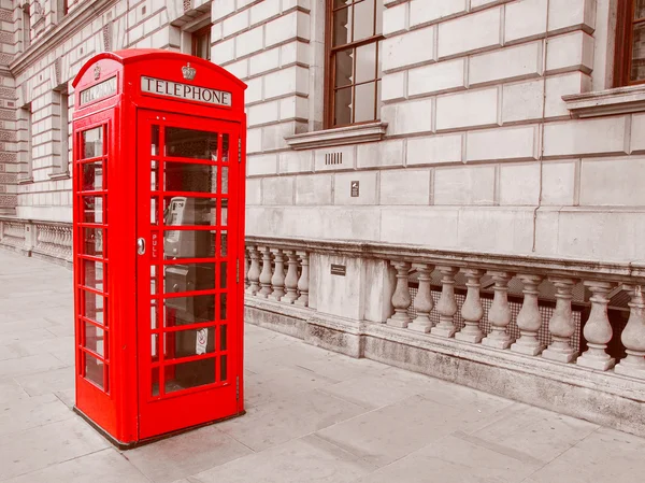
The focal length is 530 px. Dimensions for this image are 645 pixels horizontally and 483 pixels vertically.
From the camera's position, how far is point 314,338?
20.8 ft

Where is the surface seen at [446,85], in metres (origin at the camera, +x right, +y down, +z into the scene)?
(1.45, -1.81, 6.20)

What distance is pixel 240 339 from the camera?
13.5ft

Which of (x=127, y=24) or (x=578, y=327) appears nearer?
(x=578, y=327)

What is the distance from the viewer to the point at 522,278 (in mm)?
4633

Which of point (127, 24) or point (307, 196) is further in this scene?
point (127, 24)

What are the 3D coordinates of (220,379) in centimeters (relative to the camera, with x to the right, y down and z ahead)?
(-77, 104, 404)

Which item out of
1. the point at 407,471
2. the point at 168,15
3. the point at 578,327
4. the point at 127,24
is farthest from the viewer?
the point at 127,24

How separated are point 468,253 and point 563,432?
1.67 metres

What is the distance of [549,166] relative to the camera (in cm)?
535

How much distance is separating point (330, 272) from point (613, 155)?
314cm

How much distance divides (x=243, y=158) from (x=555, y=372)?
3.02 m

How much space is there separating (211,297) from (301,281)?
113 inches

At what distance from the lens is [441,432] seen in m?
3.89

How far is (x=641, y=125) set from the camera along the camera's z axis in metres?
4.68

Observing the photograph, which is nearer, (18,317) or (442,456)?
(442,456)

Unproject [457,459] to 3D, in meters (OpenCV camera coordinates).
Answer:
(0.87, 1.41, 3.45)

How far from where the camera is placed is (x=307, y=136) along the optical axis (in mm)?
7914

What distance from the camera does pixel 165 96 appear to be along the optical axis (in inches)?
138

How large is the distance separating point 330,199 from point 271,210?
136 cm

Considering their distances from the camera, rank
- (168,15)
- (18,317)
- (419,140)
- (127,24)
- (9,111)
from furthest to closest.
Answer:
(9,111) > (127,24) > (168,15) > (18,317) > (419,140)

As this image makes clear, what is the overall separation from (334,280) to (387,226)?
104 cm

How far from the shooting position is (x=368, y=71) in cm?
765
